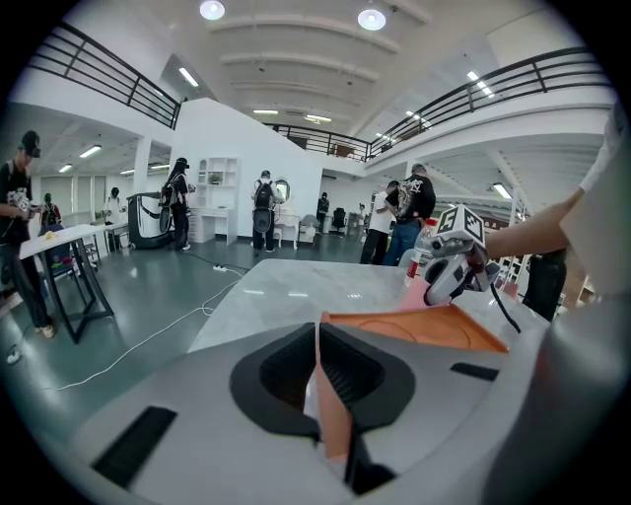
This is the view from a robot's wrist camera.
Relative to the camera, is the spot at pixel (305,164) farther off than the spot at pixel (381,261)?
Yes
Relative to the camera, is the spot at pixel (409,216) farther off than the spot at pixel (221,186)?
No
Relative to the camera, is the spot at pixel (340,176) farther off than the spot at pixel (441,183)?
Yes
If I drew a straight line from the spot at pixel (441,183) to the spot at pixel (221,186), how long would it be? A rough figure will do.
6.0 m
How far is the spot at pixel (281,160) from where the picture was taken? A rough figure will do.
3.1 m
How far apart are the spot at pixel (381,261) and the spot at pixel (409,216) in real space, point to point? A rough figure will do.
1.1 m
